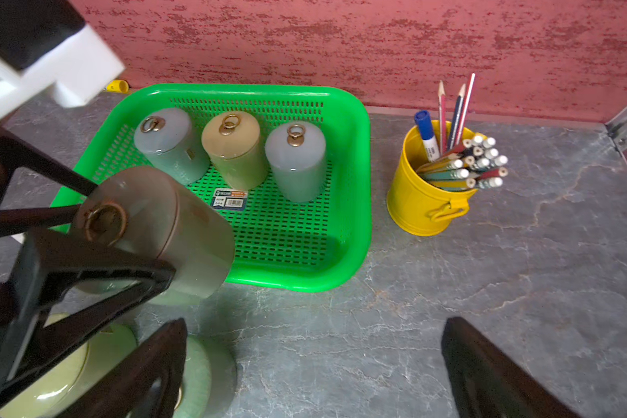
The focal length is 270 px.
State the lateral offset of the green basket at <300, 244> with respect to the gripper tips. Tell me briefly.

That's 1.6cm left.

distance left right from fingers to the olive canister at <230, 132>? Tell me briefly.

Close to 10.8cm left.

Which way is the tea canister at <294, 149> from the fingertips, left or right, and how far? Tell me briefly.

Best guess: 2.2cm left.

How far ahead of the fingertips, along the approach axis, is the olive canister at <230, 132>? Tell me briefly.

Still 28.6cm.

In the direction the gripper is pointing, how far off is the tea canister at <294, 149>? Tell me briefly.

The tea canister at <294, 149>: 26.0cm.

